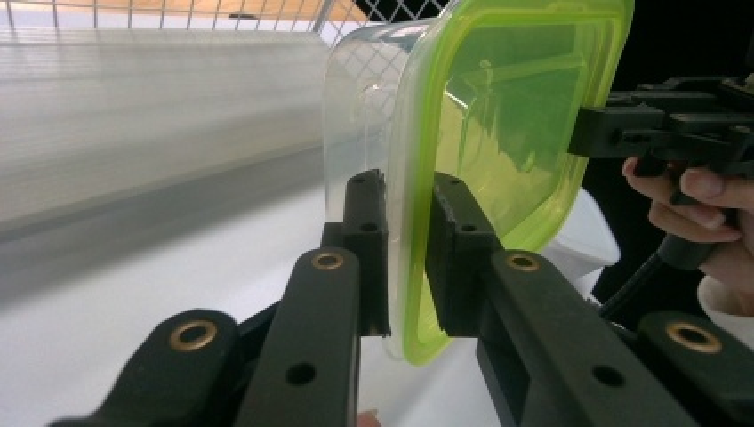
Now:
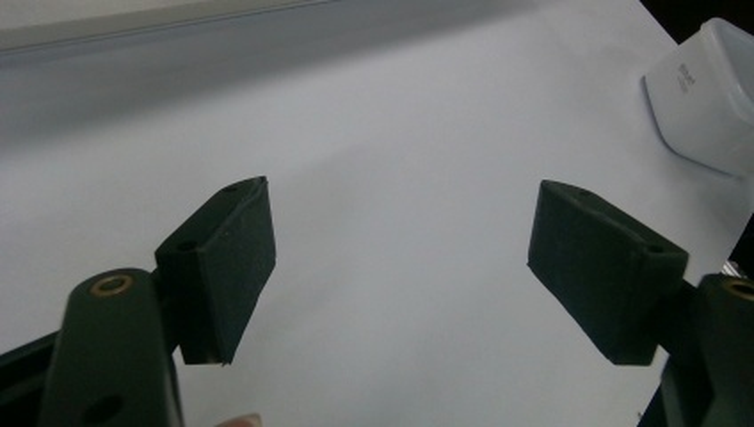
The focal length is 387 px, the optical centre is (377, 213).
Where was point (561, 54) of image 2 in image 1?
hidden
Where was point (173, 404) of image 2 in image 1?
on the gripper
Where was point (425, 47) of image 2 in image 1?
[307, 201]
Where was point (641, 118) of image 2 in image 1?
hidden
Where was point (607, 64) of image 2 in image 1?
hidden
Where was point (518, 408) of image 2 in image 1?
out of view
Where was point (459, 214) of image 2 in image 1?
hidden
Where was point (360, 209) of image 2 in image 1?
hidden
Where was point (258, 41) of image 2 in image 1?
[158, 215]
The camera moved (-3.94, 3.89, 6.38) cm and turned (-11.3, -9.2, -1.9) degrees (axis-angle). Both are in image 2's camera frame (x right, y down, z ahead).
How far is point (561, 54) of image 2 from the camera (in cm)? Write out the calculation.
Match in image 1: hidden, so can't triangulate
Depth by eye ≈ 34.3 cm
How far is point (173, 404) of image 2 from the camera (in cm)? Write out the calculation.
Match in image 1: it moves with the camera, so can't triangulate
Depth by eye ≈ 5.0 cm
